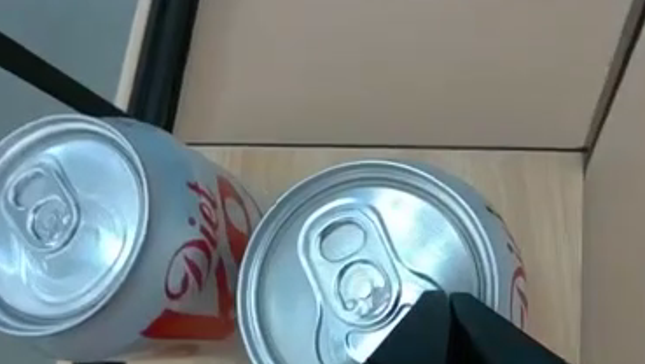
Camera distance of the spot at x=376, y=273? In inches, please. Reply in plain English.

The spot at x=376, y=273 lies at roughly 4.5 inches from the camera.

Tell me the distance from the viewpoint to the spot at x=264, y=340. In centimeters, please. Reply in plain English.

Measured from the camera, the spot at x=264, y=340 is 12.5 centimeters away.

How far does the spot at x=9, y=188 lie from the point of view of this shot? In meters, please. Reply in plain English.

Looking through the camera, the spot at x=9, y=188 is about 0.140 meters away.

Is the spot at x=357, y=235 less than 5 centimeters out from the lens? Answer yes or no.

No.

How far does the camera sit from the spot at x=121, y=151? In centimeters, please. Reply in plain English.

The depth of the spot at x=121, y=151 is 14.0 centimeters.

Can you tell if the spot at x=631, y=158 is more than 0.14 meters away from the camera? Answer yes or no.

Yes.

